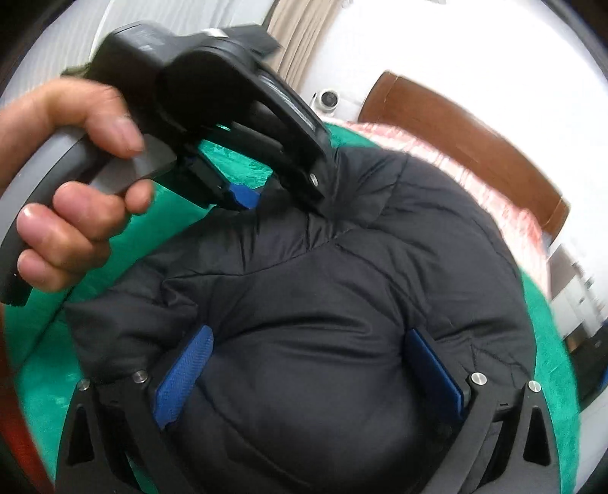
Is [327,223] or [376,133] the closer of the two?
[327,223]

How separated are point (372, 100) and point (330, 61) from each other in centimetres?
65.8

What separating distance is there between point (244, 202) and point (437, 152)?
1.635 meters

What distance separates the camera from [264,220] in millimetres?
138

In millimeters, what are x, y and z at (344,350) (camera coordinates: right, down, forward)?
(16, 40, 98)

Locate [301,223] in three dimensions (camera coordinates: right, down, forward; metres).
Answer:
(-0.003, -0.022, 0.139)

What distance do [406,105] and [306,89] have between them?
102.0 cm

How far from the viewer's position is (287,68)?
1553 mm

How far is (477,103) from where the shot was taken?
1.092m

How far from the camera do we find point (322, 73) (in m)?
1.694

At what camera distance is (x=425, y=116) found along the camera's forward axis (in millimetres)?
1327

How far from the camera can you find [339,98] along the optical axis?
1.666 meters

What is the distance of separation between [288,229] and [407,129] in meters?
1.784

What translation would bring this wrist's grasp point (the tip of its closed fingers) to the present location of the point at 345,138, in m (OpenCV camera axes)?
(0.139, -0.486, 0.645)

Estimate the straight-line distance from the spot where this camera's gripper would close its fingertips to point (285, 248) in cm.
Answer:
4.6

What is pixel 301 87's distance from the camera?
71.79 inches

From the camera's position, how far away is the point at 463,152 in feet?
4.117

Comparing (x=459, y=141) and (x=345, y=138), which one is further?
(x=459, y=141)

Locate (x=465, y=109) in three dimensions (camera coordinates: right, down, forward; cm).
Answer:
(114.8, -109.8, 114.6)

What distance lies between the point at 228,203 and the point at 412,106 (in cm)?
185.7

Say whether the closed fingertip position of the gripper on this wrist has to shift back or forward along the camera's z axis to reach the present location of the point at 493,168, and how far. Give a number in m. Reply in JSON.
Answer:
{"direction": "forward", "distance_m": 1.036}

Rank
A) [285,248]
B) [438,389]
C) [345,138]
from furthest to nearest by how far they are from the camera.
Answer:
1. [345,138]
2. [285,248]
3. [438,389]

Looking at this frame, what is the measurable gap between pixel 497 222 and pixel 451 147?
0.638 meters

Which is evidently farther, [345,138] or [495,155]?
[495,155]

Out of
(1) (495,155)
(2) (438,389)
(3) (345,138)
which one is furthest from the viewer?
(1) (495,155)

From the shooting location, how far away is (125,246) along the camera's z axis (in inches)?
6.71
